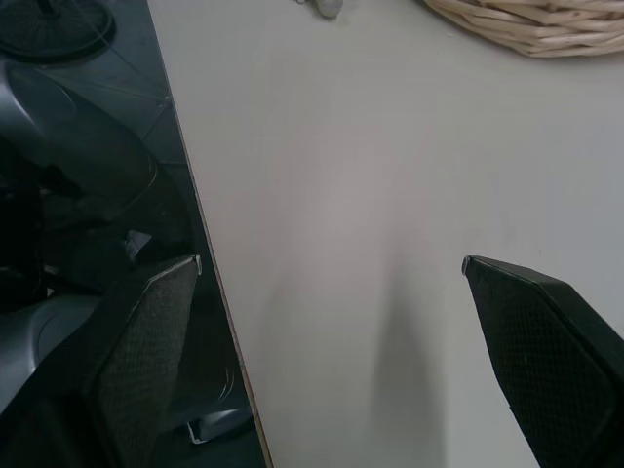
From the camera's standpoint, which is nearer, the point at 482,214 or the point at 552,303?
the point at 552,303

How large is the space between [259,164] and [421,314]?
0.309 ft

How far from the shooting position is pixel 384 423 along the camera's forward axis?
120mm

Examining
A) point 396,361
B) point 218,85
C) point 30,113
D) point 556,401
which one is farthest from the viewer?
point 30,113

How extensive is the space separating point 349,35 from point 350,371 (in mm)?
189

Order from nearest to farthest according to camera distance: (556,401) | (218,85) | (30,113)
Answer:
(556,401)
(218,85)
(30,113)

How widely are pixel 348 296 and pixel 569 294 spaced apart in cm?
8.1

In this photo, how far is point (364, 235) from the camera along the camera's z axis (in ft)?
0.515

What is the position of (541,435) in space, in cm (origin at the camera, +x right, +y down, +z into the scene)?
(4.2, 3.7, 6.9)

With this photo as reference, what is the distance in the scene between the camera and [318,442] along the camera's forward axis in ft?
0.383

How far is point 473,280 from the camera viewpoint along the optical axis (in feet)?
0.326

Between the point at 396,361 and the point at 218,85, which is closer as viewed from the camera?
the point at 396,361

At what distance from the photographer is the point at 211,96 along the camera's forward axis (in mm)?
197

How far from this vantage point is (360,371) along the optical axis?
0.129 meters

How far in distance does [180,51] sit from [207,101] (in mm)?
44

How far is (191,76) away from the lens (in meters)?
0.204

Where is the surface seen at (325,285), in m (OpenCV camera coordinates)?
(0.006, 0.020, 0.145)

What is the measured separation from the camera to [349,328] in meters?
0.136

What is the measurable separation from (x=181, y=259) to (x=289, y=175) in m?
0.087

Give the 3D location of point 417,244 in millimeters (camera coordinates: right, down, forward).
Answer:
(44, 5, 156)

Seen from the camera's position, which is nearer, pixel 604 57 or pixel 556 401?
pixel 556 401

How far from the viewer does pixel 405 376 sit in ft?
0.420
